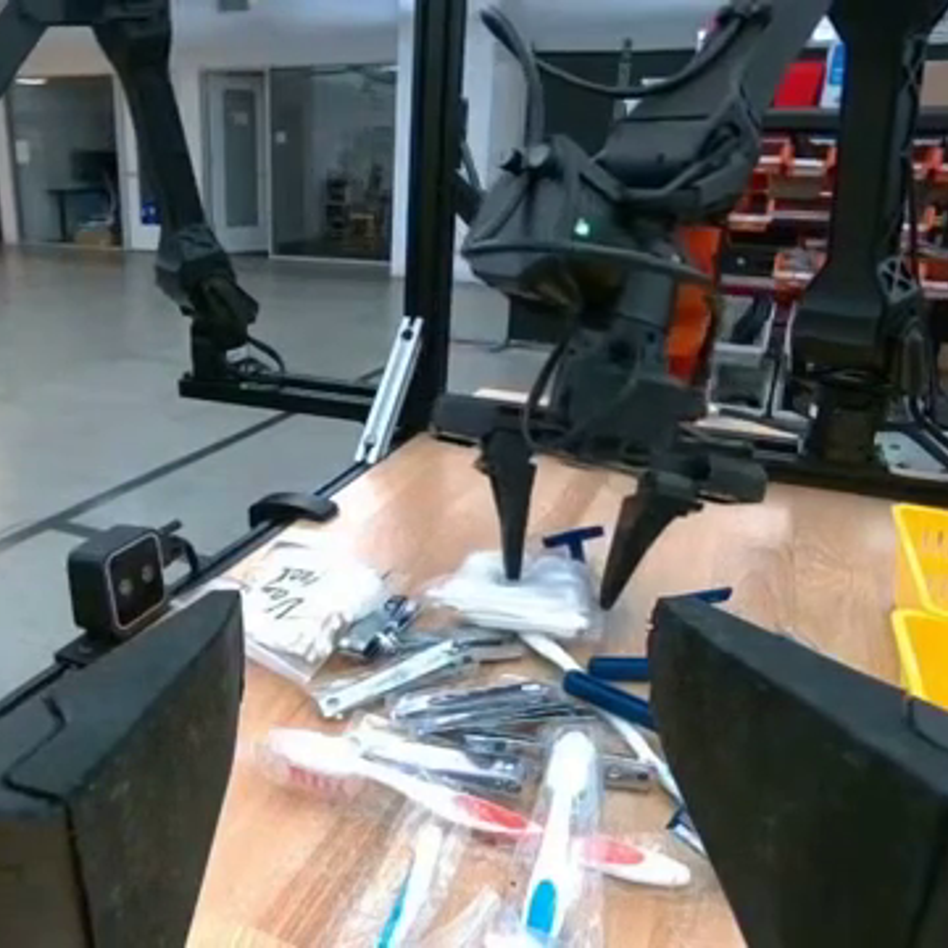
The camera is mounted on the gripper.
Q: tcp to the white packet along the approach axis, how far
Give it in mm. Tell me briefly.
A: The white packet is 316 mm ahead.
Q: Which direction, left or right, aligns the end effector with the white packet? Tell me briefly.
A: Going by the photo, right.
